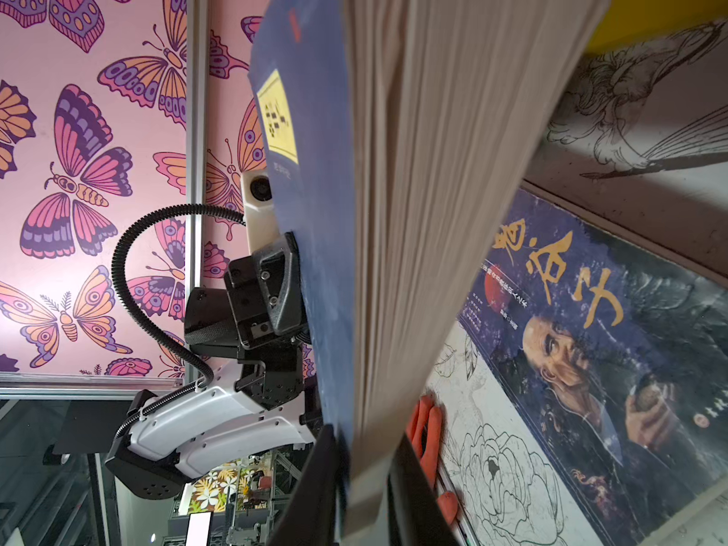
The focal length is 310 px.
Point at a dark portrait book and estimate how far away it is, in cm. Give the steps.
Location: (645, 362)
Edges: (571, 493), (686, 260)
Apparent span = √((686 − 571)² + (493 − 260)²) = 260 px
True span ≈ 14.7 cm
Depth = focal length × true span ÷ apparent span = 310 × 14.7 ÷ 260 = 17.5 cm
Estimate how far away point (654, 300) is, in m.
0.16
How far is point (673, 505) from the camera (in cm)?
14.5
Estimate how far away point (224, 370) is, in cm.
38.4
